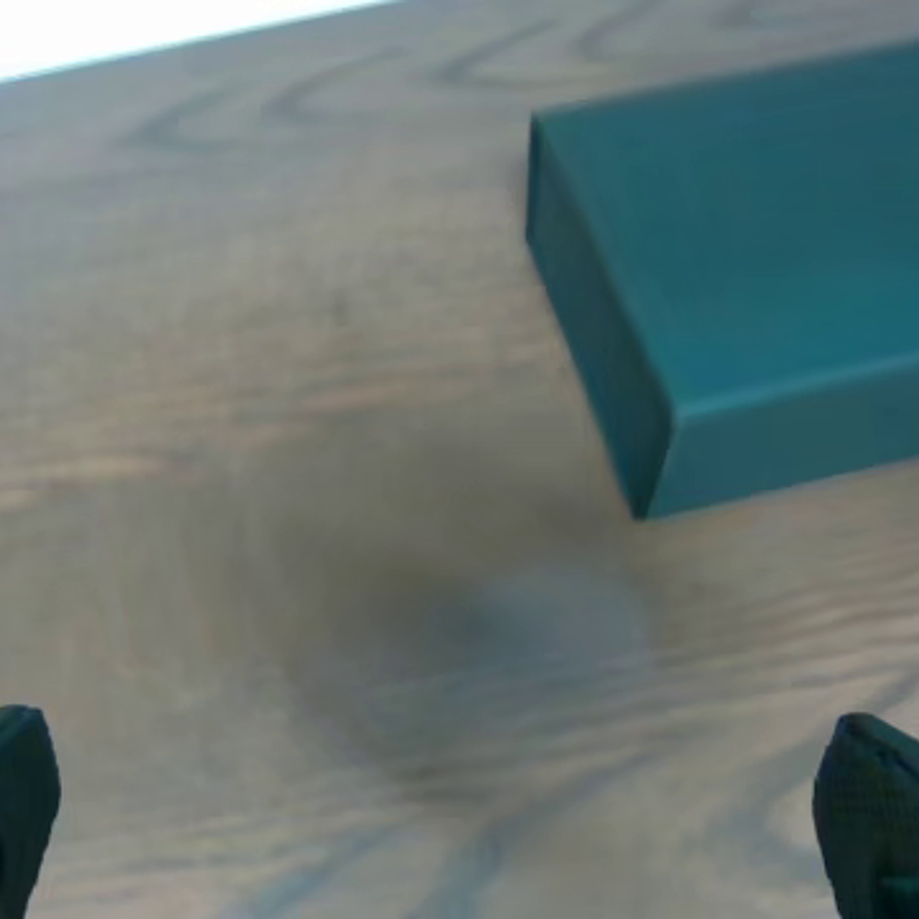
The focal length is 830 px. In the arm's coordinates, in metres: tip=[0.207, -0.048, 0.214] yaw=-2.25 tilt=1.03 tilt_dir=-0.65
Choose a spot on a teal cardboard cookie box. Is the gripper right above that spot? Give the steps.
Teal cardboard cookie box: pixel (859, 284)
Spot straight below the gripper: (458, 910)
Gap right in the image: about 0.153 m
Gap up in the image: about 0.198 m
Image right, in the arm's axes = (cos(yaw), sin(yaw)) = (cos(-2.25), sin(-2.25)) = (-0.628, -0.778)
Image up, in the arm's axes = (-sin(yaw), cos(yaw)) = (0.778, -0.628)
Move = gap right * image right + gap up * image up = 0.153 * (-0.628, -0.778) + 0.198 * (0.778, -0.628) = (0.058, -0.243) m
Goal = tip + move = (0.207, -0.048) + (0.058, -0.243) = (0.265, -0.291) m
Distance to move = sqrt(0.058^2 + (-0.243)^2) = 0.250 m
Lined up (within 0.02 m)? 0.250 >= 0.02, so no
